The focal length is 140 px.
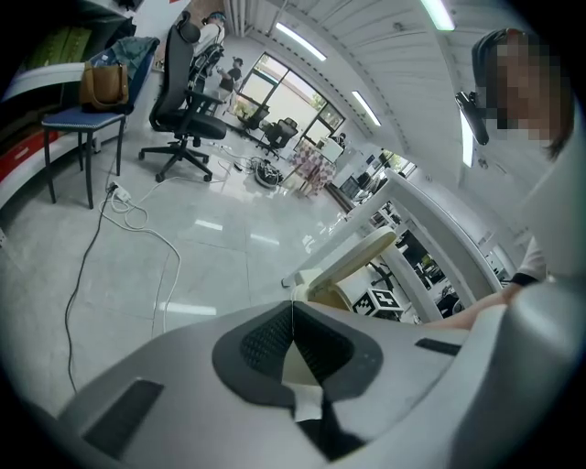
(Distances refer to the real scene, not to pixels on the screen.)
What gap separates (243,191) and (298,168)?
1182mm

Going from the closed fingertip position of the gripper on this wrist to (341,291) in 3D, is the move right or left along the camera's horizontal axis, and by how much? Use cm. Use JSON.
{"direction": "right", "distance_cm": 15.6}

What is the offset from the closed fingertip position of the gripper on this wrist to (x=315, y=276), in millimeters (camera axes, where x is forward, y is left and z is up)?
(275, -59, -70)

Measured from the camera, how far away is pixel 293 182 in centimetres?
277.2

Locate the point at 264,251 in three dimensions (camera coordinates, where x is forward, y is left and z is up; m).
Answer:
(0.940, 0.195, -0.126)

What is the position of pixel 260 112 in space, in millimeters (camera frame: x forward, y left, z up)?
(3301, 951, 3635)

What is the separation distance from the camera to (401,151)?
3620mm

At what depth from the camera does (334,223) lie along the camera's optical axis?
252.3cm

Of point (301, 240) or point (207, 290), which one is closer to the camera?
point (207, 290)

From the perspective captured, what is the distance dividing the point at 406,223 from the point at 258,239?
1.025 meters

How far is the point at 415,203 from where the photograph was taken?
0.365 metres

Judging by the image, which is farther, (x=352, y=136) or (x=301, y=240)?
(x=352, y=136)

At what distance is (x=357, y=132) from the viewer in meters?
4.745

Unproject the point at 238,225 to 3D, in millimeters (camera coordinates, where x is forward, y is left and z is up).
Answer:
(959, 388, 54)

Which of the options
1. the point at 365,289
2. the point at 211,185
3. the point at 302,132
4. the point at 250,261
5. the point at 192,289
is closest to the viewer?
the point at 192,289

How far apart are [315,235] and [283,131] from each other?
2.809 m

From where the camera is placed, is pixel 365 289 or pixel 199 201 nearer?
pixel 199 201

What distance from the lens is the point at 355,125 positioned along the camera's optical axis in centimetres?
452.3

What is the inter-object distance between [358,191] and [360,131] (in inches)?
104.95

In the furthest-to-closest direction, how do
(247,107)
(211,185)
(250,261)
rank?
(247,107), (211,185), (250,261)

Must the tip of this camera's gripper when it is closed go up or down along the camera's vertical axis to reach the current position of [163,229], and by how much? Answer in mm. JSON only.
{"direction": "up", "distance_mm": 74}

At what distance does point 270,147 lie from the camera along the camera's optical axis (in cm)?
338.6

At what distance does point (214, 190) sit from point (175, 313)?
0.979 metres

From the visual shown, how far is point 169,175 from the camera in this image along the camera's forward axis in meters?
0.828

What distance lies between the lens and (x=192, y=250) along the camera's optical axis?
622mm

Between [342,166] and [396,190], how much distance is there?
6.155 m

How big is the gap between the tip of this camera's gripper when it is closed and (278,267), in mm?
828
